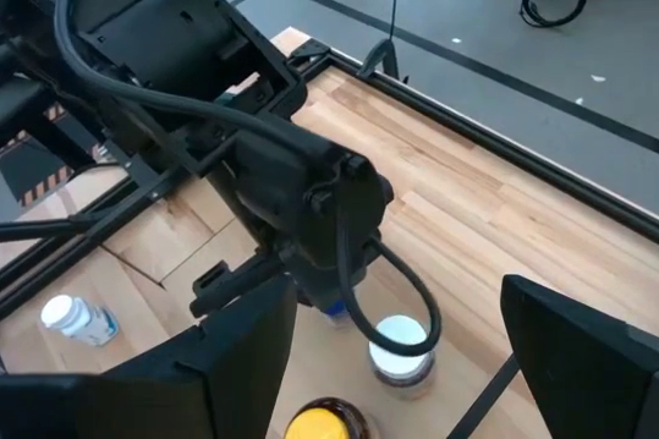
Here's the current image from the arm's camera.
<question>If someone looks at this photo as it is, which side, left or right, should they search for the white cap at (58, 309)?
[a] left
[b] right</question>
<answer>a</answer>
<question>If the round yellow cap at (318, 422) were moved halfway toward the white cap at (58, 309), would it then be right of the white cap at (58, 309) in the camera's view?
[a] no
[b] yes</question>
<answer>b</answer>
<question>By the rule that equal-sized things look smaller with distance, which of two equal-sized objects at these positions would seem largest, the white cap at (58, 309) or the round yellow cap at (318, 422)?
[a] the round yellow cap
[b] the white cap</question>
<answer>a</answer>
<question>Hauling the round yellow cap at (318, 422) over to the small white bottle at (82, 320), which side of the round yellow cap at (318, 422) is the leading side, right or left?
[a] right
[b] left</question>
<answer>b</answer>
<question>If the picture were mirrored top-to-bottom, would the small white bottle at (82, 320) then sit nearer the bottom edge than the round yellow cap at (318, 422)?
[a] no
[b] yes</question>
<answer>b</answer>
